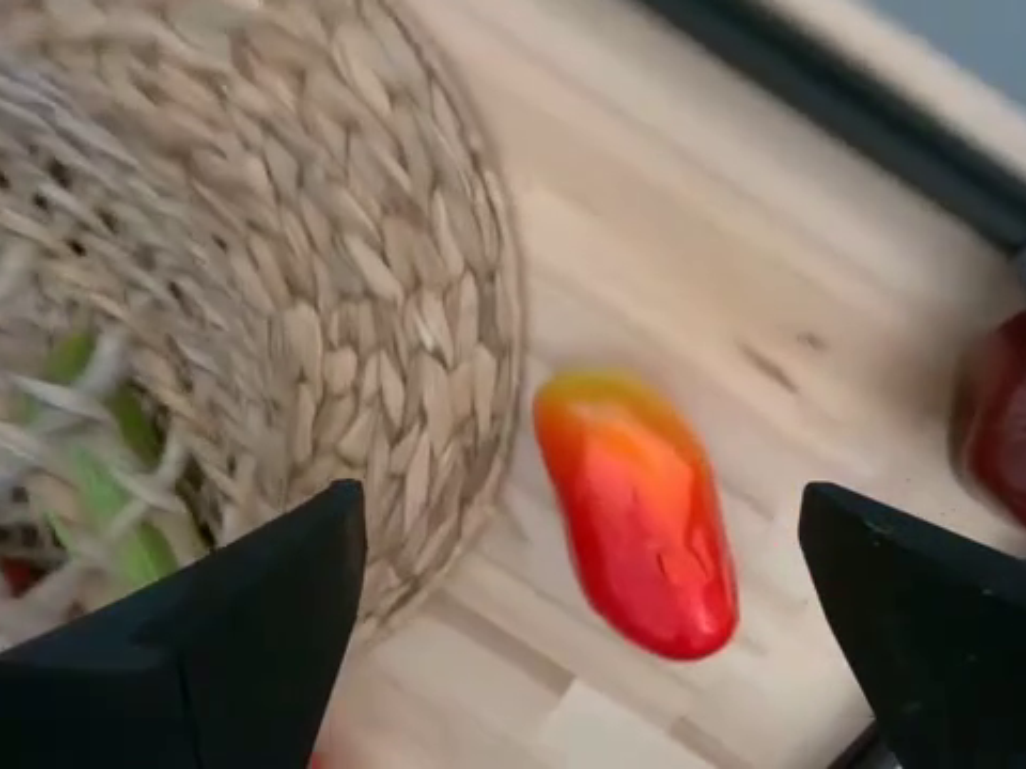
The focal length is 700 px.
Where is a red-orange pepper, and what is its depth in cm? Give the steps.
Position in the image: (638, 513)
Opposite edges: (601, 373), (683, 660)
Span in the image = √((683 - 601)² + (660 - 373)²) = 298 px
Real span ≈ 10.9 cm
Distance from the camera = focal length · real span / span in the image = 700 · 10.9 / 298 = 25.6 cm
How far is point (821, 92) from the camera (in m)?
0.250
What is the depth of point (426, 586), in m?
0.309
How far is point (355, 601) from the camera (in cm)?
9.9
